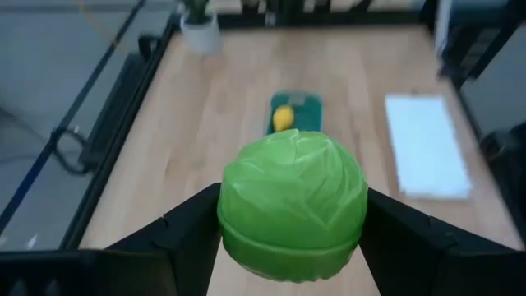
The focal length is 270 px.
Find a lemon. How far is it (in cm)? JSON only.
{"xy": [283, 117], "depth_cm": 53.0}
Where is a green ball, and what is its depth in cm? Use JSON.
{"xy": [293, 206], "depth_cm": 7.0}
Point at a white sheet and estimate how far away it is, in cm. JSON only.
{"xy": [426, 146], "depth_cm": 49.9}
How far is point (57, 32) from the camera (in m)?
2.388
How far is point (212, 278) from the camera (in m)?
0.407
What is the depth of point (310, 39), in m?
0.726
